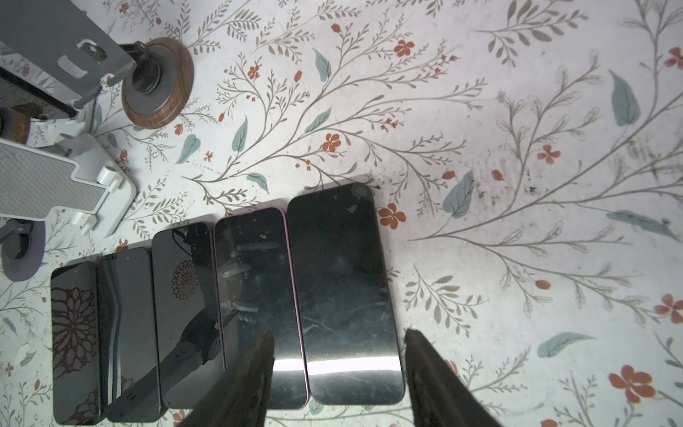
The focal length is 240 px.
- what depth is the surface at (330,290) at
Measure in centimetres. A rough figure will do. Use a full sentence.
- The surface at (330,290) has a depth from the camera of 18 cm.
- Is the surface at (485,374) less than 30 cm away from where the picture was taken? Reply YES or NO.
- YES
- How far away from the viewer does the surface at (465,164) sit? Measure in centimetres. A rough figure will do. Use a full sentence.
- The photo places the surface at (465,164) at a depth of 17 cm.
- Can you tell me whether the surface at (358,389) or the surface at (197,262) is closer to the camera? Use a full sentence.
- For the surface at (358,389) versus the surface at (197,262), closer to the camera is the surface at (358,389).
